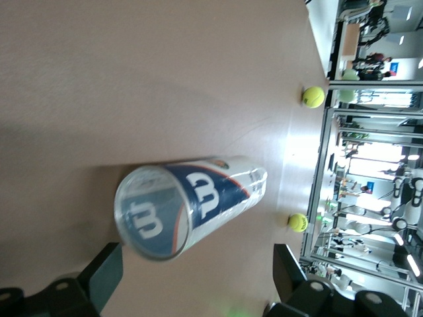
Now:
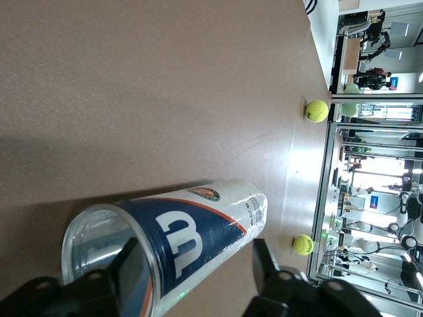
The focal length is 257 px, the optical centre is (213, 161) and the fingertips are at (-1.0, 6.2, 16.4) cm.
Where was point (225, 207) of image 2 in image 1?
[234, 175]
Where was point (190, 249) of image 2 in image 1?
[210, 200]
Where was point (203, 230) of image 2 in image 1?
[219, 188]
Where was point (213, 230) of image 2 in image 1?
[226, 189]
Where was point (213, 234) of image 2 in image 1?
[225, 192]
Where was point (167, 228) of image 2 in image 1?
[194, 183]
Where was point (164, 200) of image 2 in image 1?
[189, 165]
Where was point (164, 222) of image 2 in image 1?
[192, 179]
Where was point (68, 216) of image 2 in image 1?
[120, 175]
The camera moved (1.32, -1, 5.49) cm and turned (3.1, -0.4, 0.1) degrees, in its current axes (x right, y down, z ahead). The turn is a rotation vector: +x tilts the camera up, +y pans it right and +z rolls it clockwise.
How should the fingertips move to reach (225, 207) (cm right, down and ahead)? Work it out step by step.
In image 1: (234, 175)
Lens distortion: small
Corrected for the turn = (234, 175) rotated by (-3.1, 0.4, -0.1) degrees = (236, 189)
Parallax in y = 189 − 207 = -18 px
Pixels from centre = 189 − 161 = 28 px
Depth = (focal length × move down − pixels from centre × move ahead) / parallax = (257 × (-1) − 28 × 5.49) / (-18) = (-257 − 153.72) / (-18) = -410.72 / (-18) = 22.8 cm
Right of the camera = (x − centre x) × depth / focal length = (225 − 213) × 22.8 / 257 = 1.1 cm
Down from the camera = (y − centre y) × depth / focal length = (207 − 161) × 22.8 / 257 = 4.1 cm
Offset = (right, down, depth) − fingertips = (1.1, 4.1, 22.8) − (-1.0, 6.2, 16.4) = (2.1, -2.1, 6.4) cm
Between the fingers? no
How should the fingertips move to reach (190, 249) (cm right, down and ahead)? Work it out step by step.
In image 1: (210, 200)
Lens distortion: small
Corrected for the turn = (210, 200) rotated by (-3.1, 0.4, -0.1) degrees = (212, 214)
Parallax in y = 214 − 249 = -35 px
Pixels from centre = 214 − 161 = 53 px
Depth = (focal length × move down − pixels from centre × move ahead) / parallax = (257 × (-1) − 53 × 5.49) / (-35) = (-257 − 290.97) / (-35) = -547.97 / (-35) = 15.7 cm
Right of the camera = (x − centre x) × depth / focal length = (190 − 213) × 15.7 / 257 = -1.4 cm
Down from the camera = (y − centre y) × depth / focal length = (249 − 161) × 15.7 / 257 = 5.4 cm
Offset = (right, down, depth) − fingertips = (-1.4, 5.4, 15.7) − (-1.0, 6.2, 16.4) = (-0.4, -0.8, -0.7) cm
Between the fingers? yes
